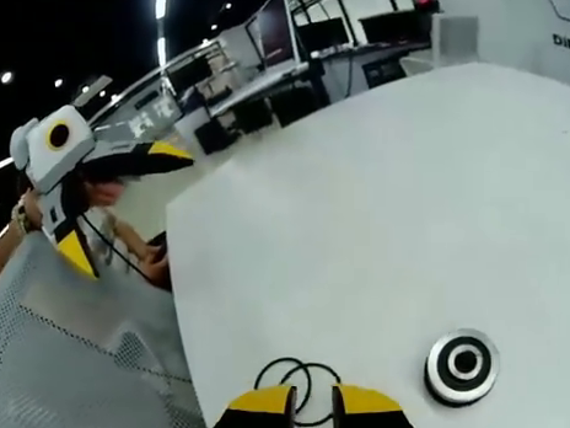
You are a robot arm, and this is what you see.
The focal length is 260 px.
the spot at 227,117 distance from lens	351 centimeters.
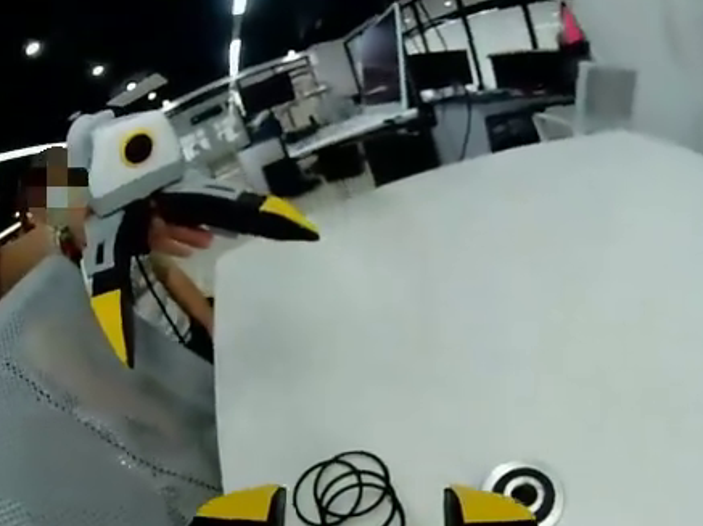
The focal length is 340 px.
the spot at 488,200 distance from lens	45 centimeters.
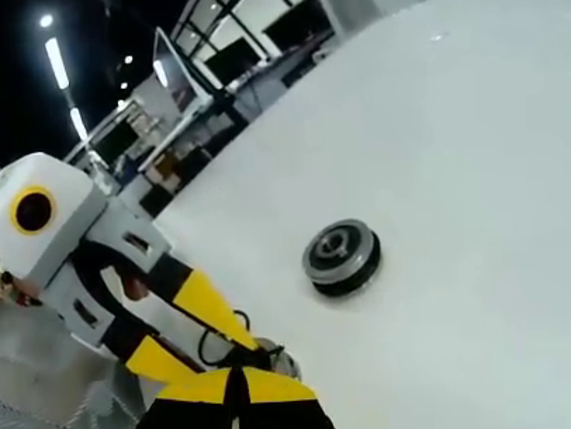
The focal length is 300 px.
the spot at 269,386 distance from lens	9 centimeters.
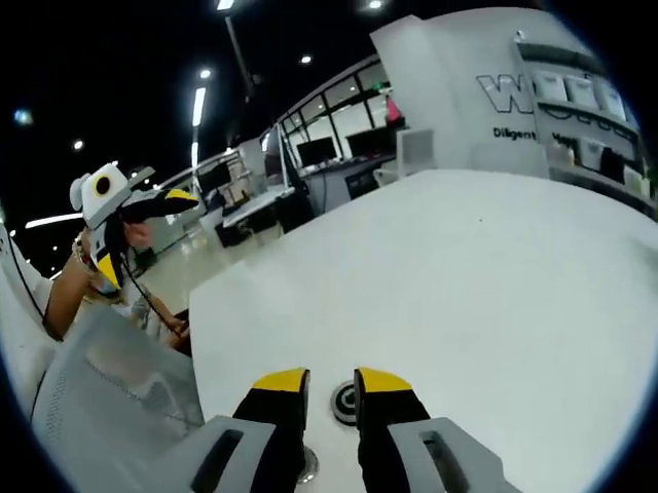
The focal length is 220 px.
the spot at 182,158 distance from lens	373 centimeters.
